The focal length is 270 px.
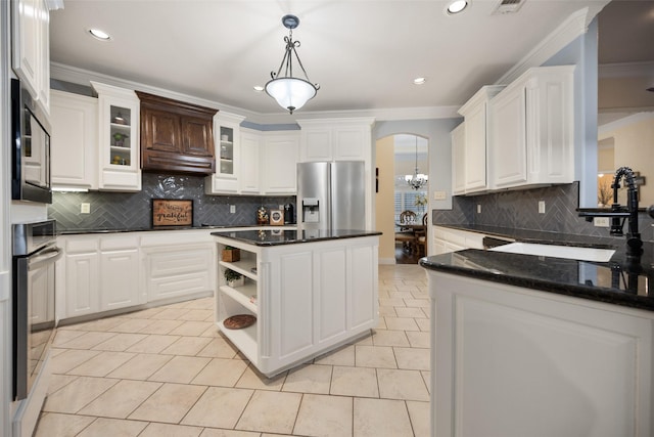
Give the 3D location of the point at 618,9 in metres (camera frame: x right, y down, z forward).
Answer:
(2.29, -1.64, 2.09)

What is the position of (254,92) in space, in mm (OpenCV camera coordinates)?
(-982, -1713, 3627)

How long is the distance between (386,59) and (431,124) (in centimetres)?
176

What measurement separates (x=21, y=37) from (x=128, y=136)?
2.25m

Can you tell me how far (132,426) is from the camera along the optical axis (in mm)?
1357

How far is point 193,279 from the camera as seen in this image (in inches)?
128

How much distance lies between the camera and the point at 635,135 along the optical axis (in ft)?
7.55

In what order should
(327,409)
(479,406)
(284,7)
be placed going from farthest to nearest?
(284,7)
(327,409)
(479,406)

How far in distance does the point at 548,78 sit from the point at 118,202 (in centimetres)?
461

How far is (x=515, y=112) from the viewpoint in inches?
98.4

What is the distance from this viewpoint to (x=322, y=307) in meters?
1.92

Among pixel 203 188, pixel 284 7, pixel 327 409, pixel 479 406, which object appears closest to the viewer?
pixel 479 406

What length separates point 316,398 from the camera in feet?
5.06

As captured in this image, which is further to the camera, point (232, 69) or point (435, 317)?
point (232, 69)

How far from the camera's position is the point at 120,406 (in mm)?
1496

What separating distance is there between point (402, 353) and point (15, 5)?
2773 millimetres

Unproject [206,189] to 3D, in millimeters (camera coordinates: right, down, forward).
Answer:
(-1748, -417, 3875)

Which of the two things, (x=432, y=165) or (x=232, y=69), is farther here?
(x=432, y=165)

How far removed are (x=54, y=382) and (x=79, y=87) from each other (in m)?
3.04

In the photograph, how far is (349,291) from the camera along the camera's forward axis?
209 cm

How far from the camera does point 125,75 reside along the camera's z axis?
306 cm

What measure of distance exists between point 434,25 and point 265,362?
2.92m

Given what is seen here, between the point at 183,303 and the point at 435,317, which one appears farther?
the point at 183,303
